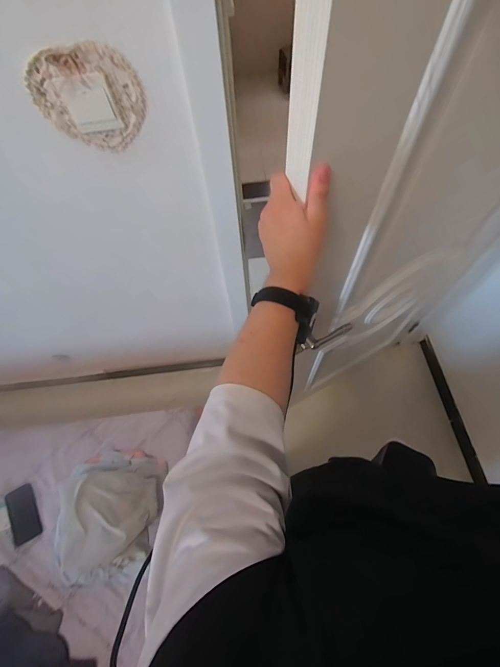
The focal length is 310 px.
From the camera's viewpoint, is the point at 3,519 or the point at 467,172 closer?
the point at 467,172

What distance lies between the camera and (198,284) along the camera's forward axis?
153.9 cm

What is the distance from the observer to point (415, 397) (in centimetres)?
153.3

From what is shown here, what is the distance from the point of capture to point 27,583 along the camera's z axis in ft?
2.775

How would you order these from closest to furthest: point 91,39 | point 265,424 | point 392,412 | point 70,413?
1. point 265,424
2. point 91,39
3. point 70,413
4. point 392,412

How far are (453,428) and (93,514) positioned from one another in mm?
1519

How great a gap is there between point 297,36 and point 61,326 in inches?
59.94

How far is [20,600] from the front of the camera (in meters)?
0.823

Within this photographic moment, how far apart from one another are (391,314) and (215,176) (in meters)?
0.679

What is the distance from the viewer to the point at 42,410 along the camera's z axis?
4.218ft

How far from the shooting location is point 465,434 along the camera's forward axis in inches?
54.87

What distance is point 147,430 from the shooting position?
1041 millimetres

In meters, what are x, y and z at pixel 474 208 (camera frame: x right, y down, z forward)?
(0.591, -0.328, 0.821)

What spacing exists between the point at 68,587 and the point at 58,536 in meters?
0.152

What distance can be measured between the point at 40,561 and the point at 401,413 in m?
1.516

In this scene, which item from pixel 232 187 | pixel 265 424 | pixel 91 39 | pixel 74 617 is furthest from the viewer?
pixel 74 617

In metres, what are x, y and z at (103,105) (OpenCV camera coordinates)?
(-0.252, -0.392, 0.537)

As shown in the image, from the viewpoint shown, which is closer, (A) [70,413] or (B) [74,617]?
(B) [74,617]

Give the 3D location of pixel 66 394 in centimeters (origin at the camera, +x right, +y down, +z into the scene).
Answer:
(-83.1, 27.6, 140.9)

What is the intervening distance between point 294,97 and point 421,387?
1562 mm

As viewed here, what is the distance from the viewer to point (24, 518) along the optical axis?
35.95 inches

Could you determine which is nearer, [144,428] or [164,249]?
[144,428]

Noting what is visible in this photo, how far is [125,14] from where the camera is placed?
0.447 m
